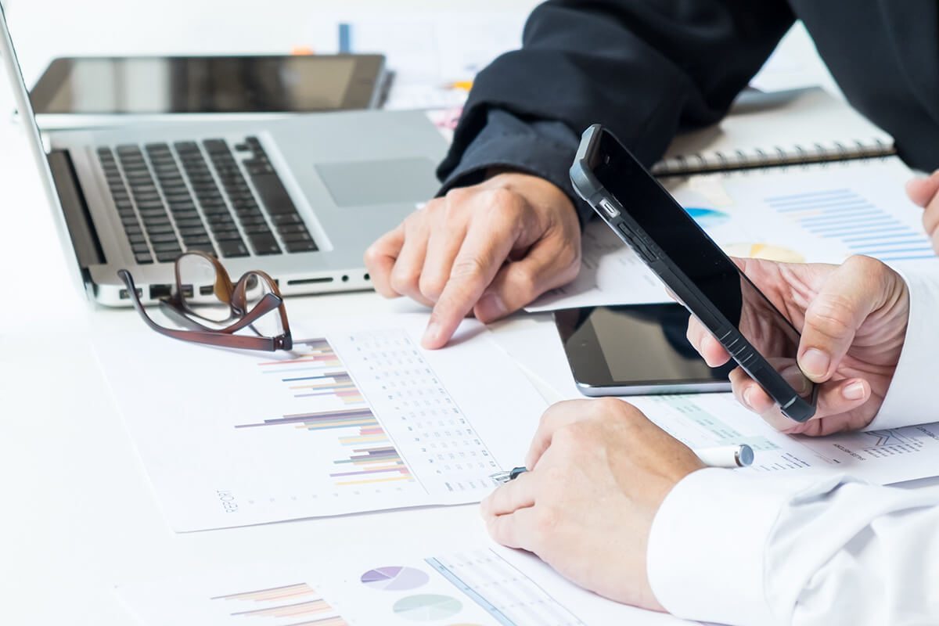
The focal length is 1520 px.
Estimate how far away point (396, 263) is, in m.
0.895
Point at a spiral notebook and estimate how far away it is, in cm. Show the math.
Pixel: (778, 134)
Edge pixels: (652, 168), (888, 134)
Span in pixels = √((888 - 652)² + (168 - 134)²) = 238 px
Physical span ≈ 17.9 cm
Depth = focal length × physical span / span in pixels = 1520 × 17.9 / 238 = 114.3 cm
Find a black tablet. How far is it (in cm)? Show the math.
Pixel: (207, 85)
Edge pixels: (33, 88), (382, 80)
Span in pixels = √((382 - 33)² + (88 - 80)²) = 349 px
Physical span ≈ 28.1 cm
Depth = focal length × physical span / span in pixels = 1520 × 28.1 / 349 = 122.4 cm
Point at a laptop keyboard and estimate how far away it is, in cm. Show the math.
Pixel: (201, 201)
Edge pixels: (107, 180), (302, 221)
Span in pixels = √((302 - 107)² + (221 - 180)²) = 199 px
Physical span ≈ 12.8 cm
Depth = focal length × physical span / span in pixels = 1520 × 12.8 / 199 = 97.8 cm
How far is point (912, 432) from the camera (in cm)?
79.9
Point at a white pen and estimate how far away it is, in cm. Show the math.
Pixel: (701, 453)
Edge pixels: (489, 476), (752, 453)
Span in pixels = √((752 - 489)² + (476 - 453)²) = 264 px
Physical span ≈ 12.6 cm
Depth = focal length × physical span / span in pixels = 1520 × 12.6 / 264 = 72.5 cm
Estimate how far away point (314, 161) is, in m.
1.059
